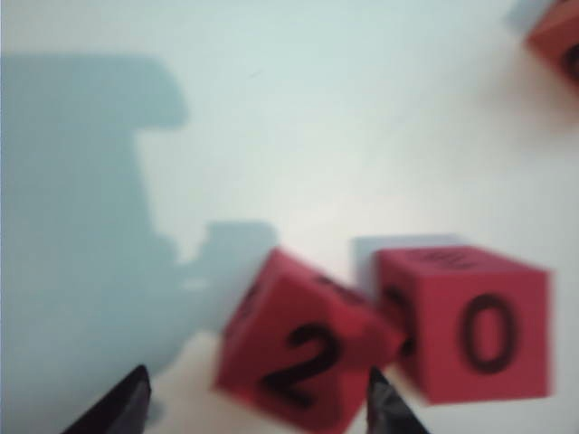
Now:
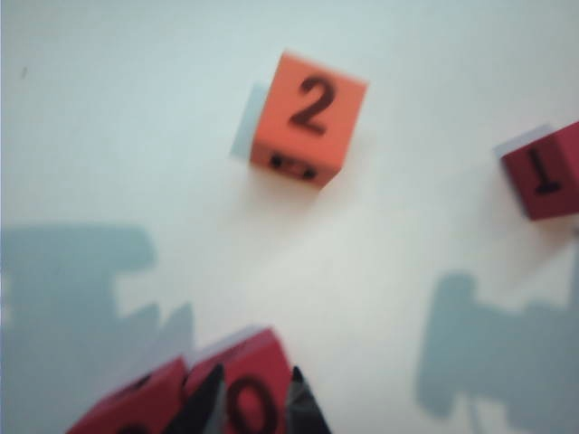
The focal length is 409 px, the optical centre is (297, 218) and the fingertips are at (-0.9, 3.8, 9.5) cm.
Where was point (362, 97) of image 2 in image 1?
out of view
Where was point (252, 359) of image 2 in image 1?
[502, 279]
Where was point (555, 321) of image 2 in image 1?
out of view
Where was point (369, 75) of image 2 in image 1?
out of view
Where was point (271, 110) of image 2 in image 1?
out of view
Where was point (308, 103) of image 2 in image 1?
out of view
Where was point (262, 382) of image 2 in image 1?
[512, 308]
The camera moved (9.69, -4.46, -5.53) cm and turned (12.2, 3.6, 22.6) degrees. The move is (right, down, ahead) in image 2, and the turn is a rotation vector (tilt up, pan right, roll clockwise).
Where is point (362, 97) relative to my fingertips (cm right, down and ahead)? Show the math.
Same point in image 1: out of view, so can't triangulate
Depth by eye ≈ 22.9 cm
Right of the camera = (x − centre x) × depth / focal length = (362 − 297) × 22.9 / 409 = 3.6 cm
Down from the camera = (y − centre y) × depth / focal length = (97 − 218) × 22.9 / 409 = -6.8 cm
Offset = (right, down, depth) − fingertips = (3.6, -6.8, 22.9) − (-0.9, 3.8, 9.5) = (4.5, -10.6, 13.4) cm
Would closing now pinch that exact spot? no
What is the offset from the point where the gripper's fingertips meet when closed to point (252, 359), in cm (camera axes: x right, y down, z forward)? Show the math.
Same point in image 1: (502, 279)
Lens distortion: small
Corrected for the turn = (502, 279) rotated by (-12.2, -3.6, -22.6) degrees = (502, 285)
Shift in x = 502 − 252 = 250 px
Pixels from centre = 502 − 297 = 205 px
Depth = (focal length × move right − pixels from centre × move ahead) / shift = (409 × 9.69 − 205 × (-5.53)) / 250 = (3963.21 − (-1133.65)) / 250 = 5096.86 / 250 = 20.4 cm
Right of the camera = (x − centre x) × depth / focal length = (252 − 297) × 20.4 / 409 = -2.2 cm
Down from the camera = (y − centre y) × depth / focal length = (359 − 218) × 20.4 / 409 = 7.0 cm
Offset = (right, down, depth) − fingertips = (-2.2, 7.0, 20.4) − (-0.9, 3.8, 9.5) = (-1.3, 3.2, 10.9) cm
Would closing now pinch that exact spot? no
